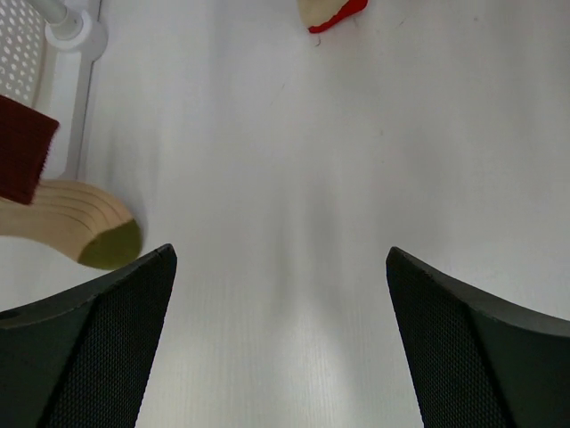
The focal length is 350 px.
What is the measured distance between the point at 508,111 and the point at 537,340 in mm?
313

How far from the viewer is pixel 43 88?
1.326 ft

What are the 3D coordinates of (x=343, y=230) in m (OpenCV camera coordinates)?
(0.051, 0.015, 0.313)

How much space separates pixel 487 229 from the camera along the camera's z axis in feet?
0.956

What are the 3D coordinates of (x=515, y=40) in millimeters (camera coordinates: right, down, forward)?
(213, -161, 321)

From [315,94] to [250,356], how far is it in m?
0.253

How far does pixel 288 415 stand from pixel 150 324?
0.215 metres

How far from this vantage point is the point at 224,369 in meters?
0.306

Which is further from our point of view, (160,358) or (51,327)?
(160,358)

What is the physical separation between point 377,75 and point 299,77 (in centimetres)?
7.6

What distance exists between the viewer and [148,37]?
0.397 meters

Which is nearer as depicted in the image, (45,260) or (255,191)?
(255,191)

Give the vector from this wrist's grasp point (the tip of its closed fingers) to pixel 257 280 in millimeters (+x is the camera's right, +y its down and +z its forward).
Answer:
(-23, 42, 168)

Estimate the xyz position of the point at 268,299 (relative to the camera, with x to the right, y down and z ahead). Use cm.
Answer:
(-1.6, 7.6, 31.2)

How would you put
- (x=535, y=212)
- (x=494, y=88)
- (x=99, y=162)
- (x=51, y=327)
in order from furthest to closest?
1. (x=99, y=162)
2. (x=494, y=88)
3. (x=535, y=212)
4. (x=51, y=327)

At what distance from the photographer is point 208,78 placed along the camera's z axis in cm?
37.1

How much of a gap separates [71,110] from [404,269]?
391 mm

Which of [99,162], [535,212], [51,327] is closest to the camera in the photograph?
[51,327]

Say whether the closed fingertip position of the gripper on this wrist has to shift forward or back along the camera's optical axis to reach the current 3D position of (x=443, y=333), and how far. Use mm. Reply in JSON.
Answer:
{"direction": "back", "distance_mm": 52}

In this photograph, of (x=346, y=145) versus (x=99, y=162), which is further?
(x=99, y=162)

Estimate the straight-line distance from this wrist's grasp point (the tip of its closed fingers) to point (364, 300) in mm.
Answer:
173

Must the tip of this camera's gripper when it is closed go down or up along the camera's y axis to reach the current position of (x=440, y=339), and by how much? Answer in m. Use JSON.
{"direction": "down", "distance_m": 0.018}

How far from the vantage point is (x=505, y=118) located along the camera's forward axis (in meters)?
0.308

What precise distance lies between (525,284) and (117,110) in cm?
43.1

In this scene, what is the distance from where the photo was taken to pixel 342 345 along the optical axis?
0.293m

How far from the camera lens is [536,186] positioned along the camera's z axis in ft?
0.957

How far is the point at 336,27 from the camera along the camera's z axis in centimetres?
35.7
